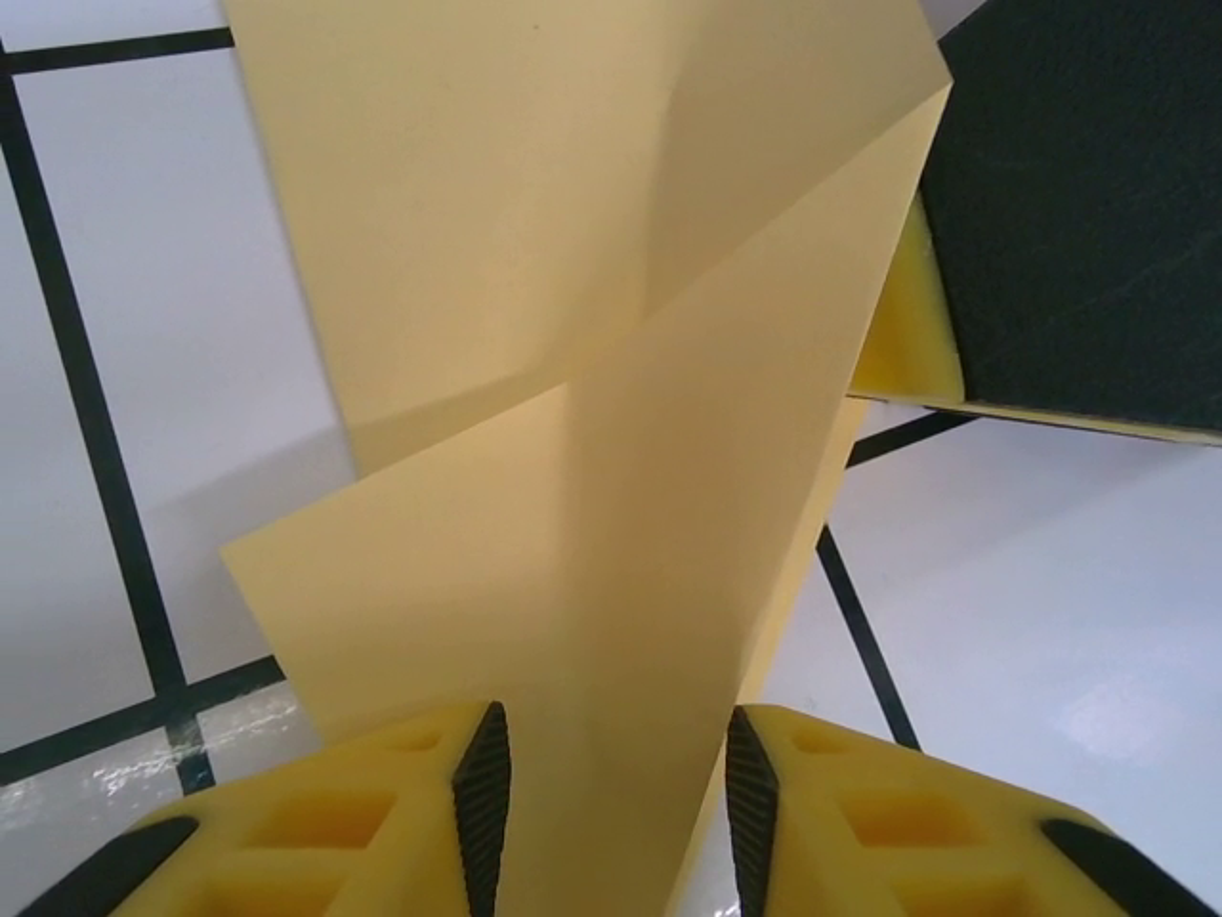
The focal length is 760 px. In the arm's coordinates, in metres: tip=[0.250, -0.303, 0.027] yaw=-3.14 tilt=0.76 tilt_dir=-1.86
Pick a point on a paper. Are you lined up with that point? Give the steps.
Paper: at (638, 201)
Spot straight below the gripper: (582, 726)
Offset right in the image ≈ 0.008 m
Offset up in the image ≈ 0.087 m
Image right, in the arm's axes = (cos(yaw), sin(yaw)) = (cos(-3.14), sin(-3.14)) = (-1.000, -0.002)
Image up, in the arm's axes = (-sin(yaw), cos(yaw)) = (0.002, -1.000)
Move = offset right × image right + offset up × image up = 0.008 × (-1.000, -0.002) + 0.087 × (0.002, -1.000) = (-0.008, -0.087) m
New position = tip + move = (0.250, -0.303) + (-0.008, -0.087) = (0.242, -0.390) m
Length of the move = √((-0.008)² + (-0.087)²) = 0.087 m
Lined up (within 0.02 m)? 0.087 ≥ 0.02, so no
